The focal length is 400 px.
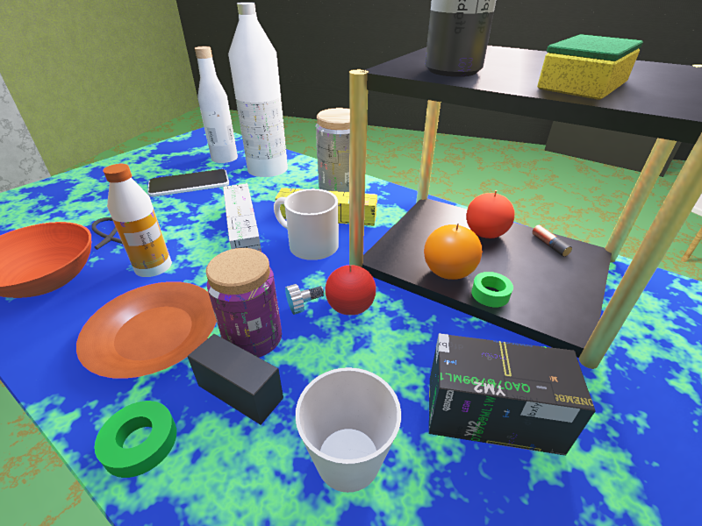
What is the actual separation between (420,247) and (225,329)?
1.059ft

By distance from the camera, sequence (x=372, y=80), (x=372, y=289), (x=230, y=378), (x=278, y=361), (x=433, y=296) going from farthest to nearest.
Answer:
1. (x=433, y=296)
2. (x=372, y=289)
3. (x=278, y=361)
4. (x=372, y=80)
5. (x=230, y=378)

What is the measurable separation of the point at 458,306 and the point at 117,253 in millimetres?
531

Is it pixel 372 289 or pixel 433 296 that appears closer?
pixel 372 289

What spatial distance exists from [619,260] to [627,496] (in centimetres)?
38.8

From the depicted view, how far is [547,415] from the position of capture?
1.136ft

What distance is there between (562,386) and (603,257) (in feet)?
1.113

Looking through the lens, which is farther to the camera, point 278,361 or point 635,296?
point 278,361

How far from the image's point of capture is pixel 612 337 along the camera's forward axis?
42.8 cm

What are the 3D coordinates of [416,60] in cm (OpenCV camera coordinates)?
(8.0, -24.7, 48.4)

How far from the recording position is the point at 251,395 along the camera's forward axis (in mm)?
374

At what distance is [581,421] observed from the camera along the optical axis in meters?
0.344

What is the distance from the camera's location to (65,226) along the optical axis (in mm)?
611

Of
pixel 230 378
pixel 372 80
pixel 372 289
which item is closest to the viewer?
pixel 230 378

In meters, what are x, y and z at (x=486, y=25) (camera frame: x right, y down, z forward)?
(0.133, -0.233, 0.391)

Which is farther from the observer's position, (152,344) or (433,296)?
(433,296)

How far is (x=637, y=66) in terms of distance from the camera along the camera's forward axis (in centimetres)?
46.1

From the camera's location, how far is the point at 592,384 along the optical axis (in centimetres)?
44.3

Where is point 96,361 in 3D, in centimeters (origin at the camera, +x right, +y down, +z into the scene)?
(-28.6, 11.1, 44.8)

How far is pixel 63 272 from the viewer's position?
20.79 inches

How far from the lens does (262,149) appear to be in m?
0.819

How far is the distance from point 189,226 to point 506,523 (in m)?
0.621

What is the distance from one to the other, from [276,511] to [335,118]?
0.595 m
